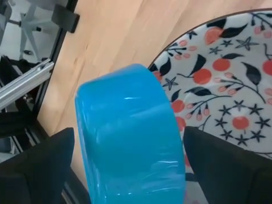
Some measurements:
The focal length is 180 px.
Which one is closer to the fingertips here, the floral mini bowl seen at (233, 91) or the bright blue mini bowl seen at (128, 133)? Format: JSON
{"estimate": "bright blue mini bowl"}
